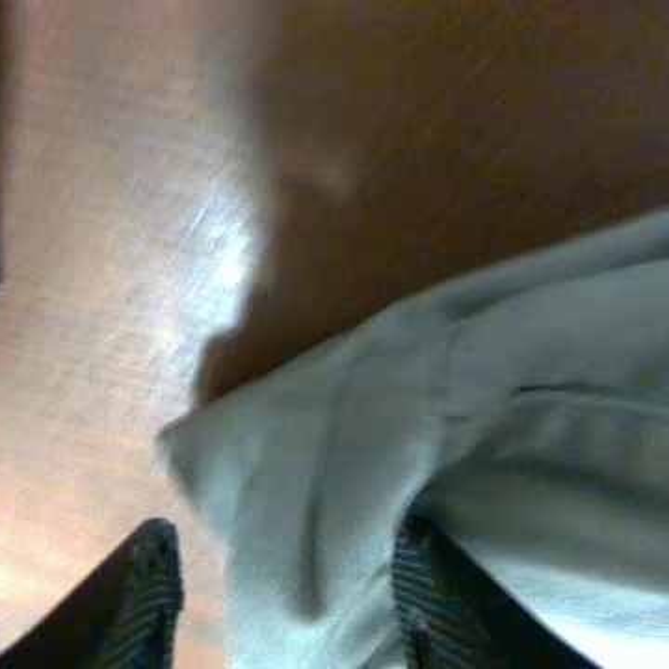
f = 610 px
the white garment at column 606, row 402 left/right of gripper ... right
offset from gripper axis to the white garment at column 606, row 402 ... right 52 millimetres, up 20 millimetres
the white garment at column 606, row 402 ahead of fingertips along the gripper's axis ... 11 millimetres
